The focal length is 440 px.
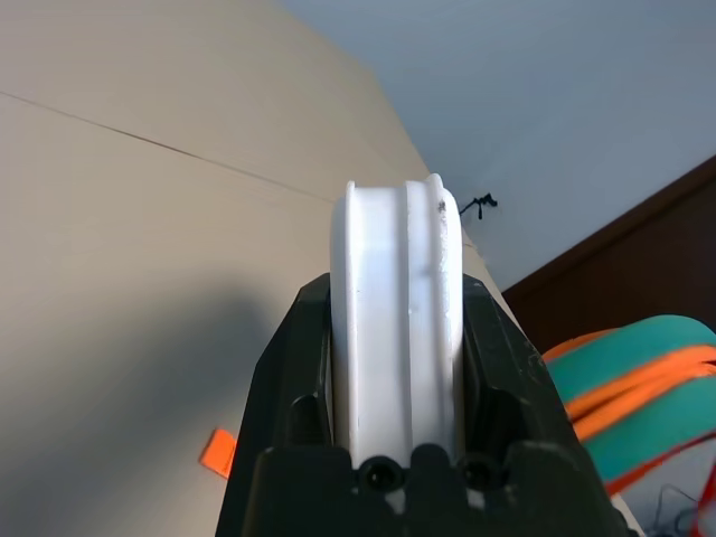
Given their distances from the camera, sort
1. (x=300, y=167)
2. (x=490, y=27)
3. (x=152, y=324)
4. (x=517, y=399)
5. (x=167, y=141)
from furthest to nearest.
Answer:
(x=490, y=27)
(x=300, y=167)
(x=167, y=141)
(x=152, y=324)
(x=517, y=399)

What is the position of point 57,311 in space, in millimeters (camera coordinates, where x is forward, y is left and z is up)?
(249, 173, -24)

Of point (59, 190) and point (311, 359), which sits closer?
point (311, 359)

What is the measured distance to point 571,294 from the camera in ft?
7.257

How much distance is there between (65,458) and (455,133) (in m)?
2.147

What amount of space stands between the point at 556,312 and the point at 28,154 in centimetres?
234.0

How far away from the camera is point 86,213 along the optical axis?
0.299 metres

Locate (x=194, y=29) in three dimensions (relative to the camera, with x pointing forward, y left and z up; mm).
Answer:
(563, 214, 311)

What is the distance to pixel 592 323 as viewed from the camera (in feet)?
7.028

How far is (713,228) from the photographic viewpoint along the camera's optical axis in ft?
6.094

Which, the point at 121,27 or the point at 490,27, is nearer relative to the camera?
the point at 121,27

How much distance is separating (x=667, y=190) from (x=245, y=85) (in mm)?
2071

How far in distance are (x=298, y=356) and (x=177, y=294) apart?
0.243 meters

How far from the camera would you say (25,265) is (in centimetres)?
25.0

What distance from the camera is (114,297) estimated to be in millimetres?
279

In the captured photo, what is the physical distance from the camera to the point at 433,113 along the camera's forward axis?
6.413 ft

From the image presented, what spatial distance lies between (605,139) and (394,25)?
1.283 meters

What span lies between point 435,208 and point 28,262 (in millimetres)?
257

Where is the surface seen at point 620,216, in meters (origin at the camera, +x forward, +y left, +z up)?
(2.083, -1.248, 0.253)

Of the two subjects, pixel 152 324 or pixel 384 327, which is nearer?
pixel 384 327

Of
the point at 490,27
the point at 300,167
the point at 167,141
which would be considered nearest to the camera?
the point at 167,141

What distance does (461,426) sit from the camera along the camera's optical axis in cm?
10.1

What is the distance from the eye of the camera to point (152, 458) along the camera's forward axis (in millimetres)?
241
